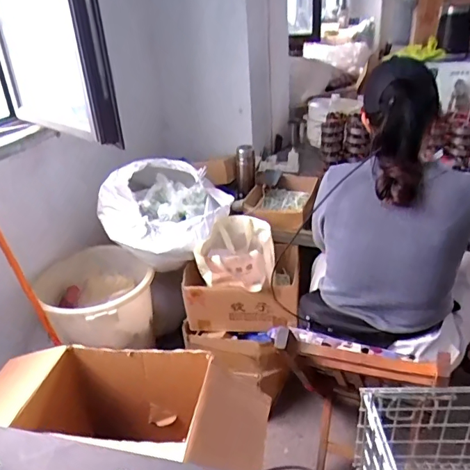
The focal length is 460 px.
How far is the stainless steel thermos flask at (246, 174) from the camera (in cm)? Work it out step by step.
Endpoints: (244, 144), (245, 196)
Physical span ≈ 20.7 cm
Span in pixels = √((245 − 244)² + (196 − 144)²) = 52 px
Depth = focal length × physical span ÷ span in pixels = 460 × 20.7 ÷ 52 = 183.1 cm
